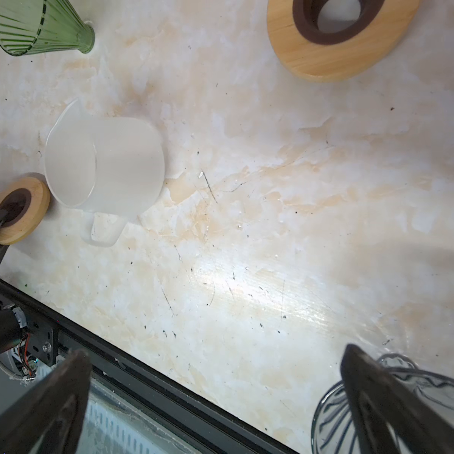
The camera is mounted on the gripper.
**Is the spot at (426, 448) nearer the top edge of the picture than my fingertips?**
No.

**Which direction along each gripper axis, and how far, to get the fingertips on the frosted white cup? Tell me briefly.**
Travel 96 millimeters left, 31 millimeters up and 162 millimeters forward.

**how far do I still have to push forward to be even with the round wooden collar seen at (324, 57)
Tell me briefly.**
Approximately 149 millimeters.

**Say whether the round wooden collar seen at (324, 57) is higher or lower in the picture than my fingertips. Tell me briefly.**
The round wooden collar seen at (324, 57) is higher in the picture.

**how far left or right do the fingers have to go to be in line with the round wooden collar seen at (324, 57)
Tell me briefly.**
82 millimeters right.

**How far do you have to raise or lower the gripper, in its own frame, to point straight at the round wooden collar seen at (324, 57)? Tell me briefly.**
Jog 100 millimeters up.

